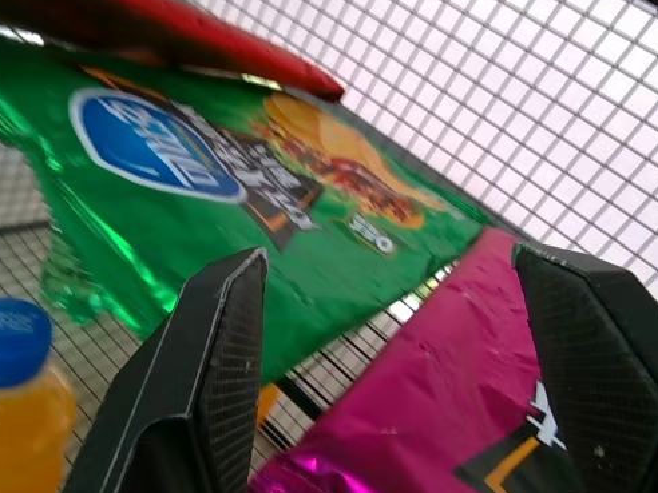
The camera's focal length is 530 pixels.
- What's the z-distance of the spot at (653, 366) from the camera? Give it in metres. Leave out the unit.
= 0.063
- Which is the far one, the spot at (294, 123) or the spot at (154, 132)?
= spot at (294, 123)
- Is the spot at (587, 271) set back farther from the camera than the spot at (490, 155)?
= No
- Measure the spot at (150, 174) to the spot at (490, 155), straight line. Give it in metres. Leave out the unit.
= 0.521
- From the spot at (106, 221), how far is the spot at (587, 271)? Give it in metres. Leave out the unit.
= 0.094
- Which has more distance from the camera: the spot at (106, 221) or the spot at (150, 174)?
= spot at (150, 174)
